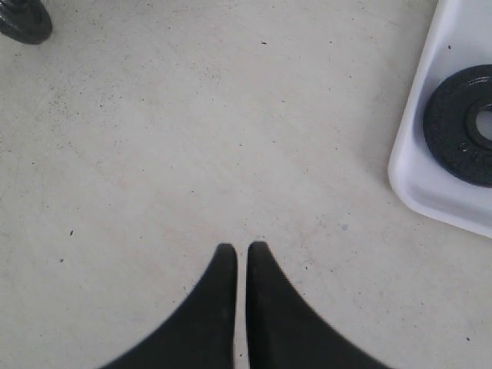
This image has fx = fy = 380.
sideways move to the plate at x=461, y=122 (cm):
right: 16.3
the plate camera distance (cm):
28.2
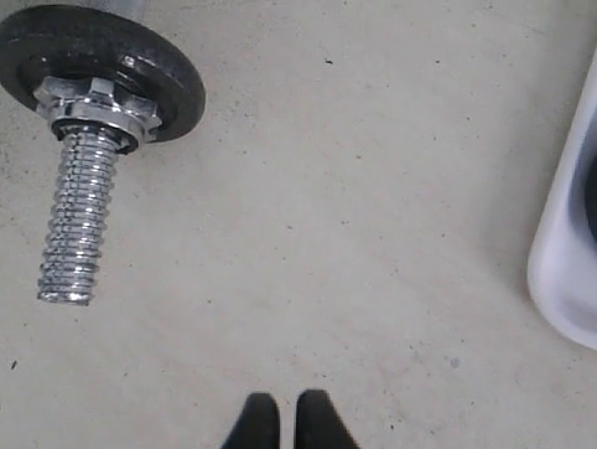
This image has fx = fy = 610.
sideways move to the tray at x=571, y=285 (cm):
right: 13.4
the tray camera distance (cm):
28.9
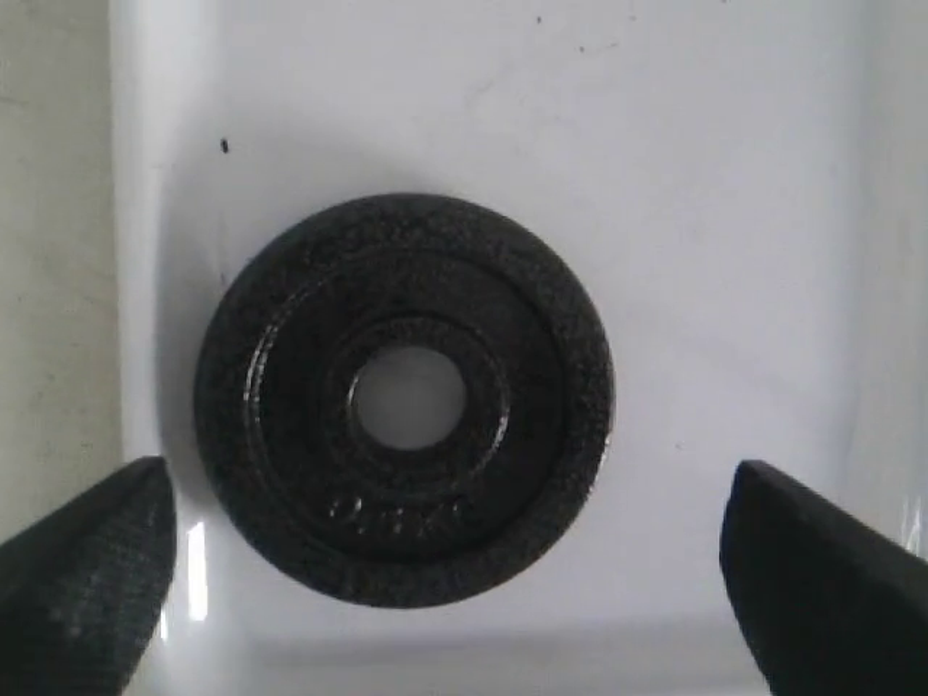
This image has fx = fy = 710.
sideways move to the black plate at x=405, y=400 (cm):
left: 1.2
the black plate at x=405, y=400 camera distance (cm):
16.4
